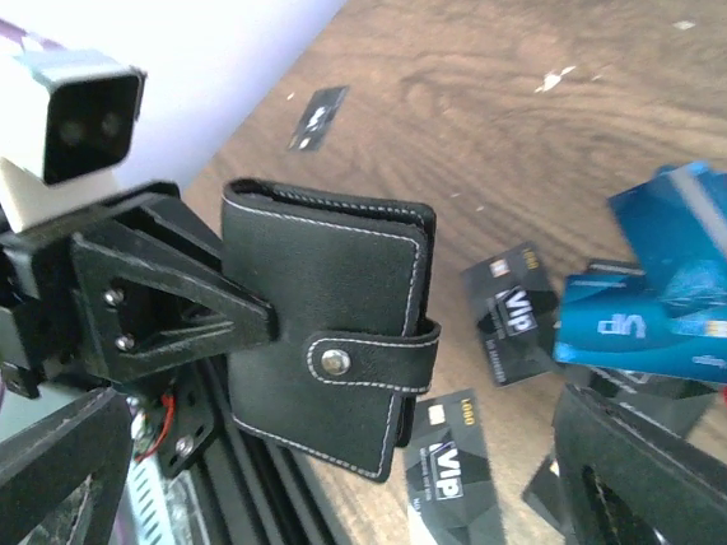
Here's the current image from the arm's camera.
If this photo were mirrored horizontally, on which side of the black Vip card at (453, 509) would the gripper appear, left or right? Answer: right
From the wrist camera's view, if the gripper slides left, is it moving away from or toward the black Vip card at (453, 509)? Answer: away from
